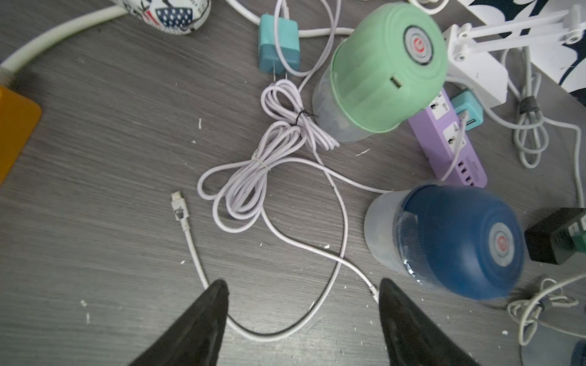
[INFO] forward gap from the jaw tips along the tool axis to the mint green grinder: 9.5 cm
[INFO] end effector to the purple power strip axial: 19.8 cm
[INFO] the teal adapter at column 464, row 102 gripper-relative location: right: 23.2 cm, up: 4.5 cm, forward: 23.5 cm
[INFO] Cam-frame end effector up/down to face the purple power strip: up
[INFO] lateral and vertical end effector move to the mint green grinder: right: 6.0 cm, up: 8.1 cm
